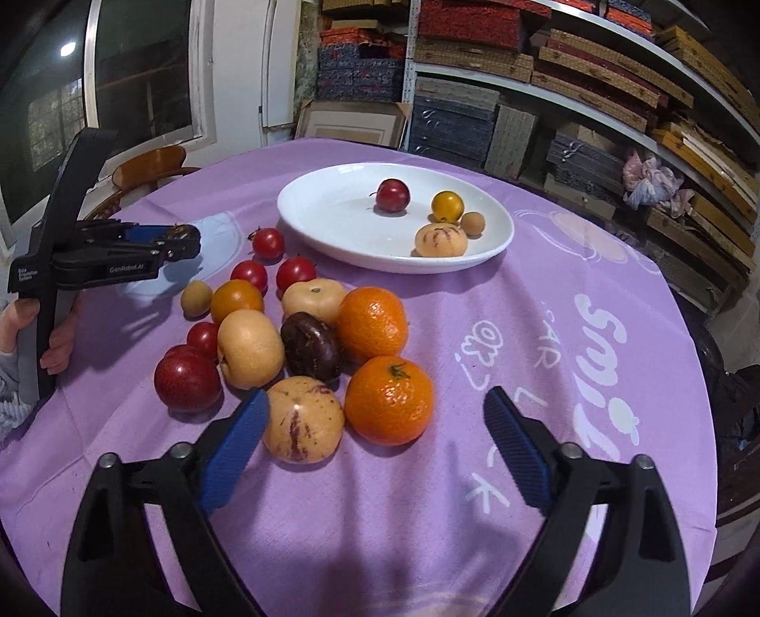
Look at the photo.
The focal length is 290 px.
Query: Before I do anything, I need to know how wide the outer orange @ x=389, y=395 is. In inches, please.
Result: Roughly 1.7 inches
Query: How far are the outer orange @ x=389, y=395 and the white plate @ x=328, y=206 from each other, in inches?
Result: Roughly 10.4 inches
